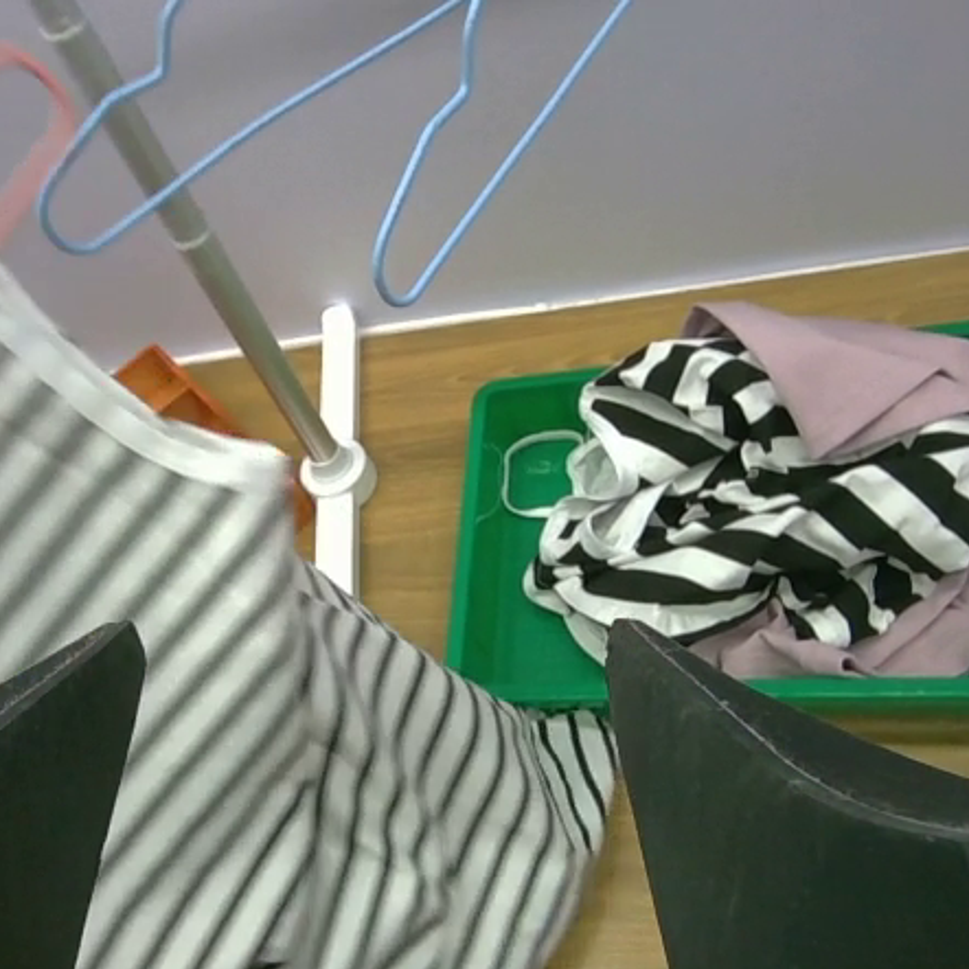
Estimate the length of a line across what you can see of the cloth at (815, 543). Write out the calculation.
True size ~ 20.4 cm
Endpoints: (801, 672), (841, 324)
Size in pixels = sqrt((841 - 801)**2 + (672 - 324)**2) = 350 px
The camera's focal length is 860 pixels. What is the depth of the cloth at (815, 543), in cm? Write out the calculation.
Distance = focal length * true size / size in pixels = 860 * 20.4 / 350 = 50.1 cm
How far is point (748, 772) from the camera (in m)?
0.09
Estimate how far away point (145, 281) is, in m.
0.80
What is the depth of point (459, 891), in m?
0.43
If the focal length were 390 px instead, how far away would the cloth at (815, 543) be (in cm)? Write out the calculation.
Distance = focal length * true size / size in pixels = 390 * 20.4 / 350 = 22.7 cm
